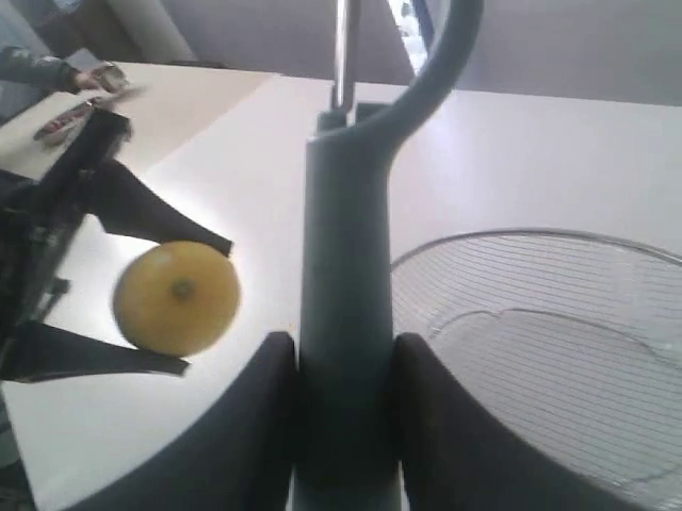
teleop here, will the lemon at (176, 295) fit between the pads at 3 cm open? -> No
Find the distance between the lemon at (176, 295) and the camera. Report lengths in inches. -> 8.6 in, roughly.
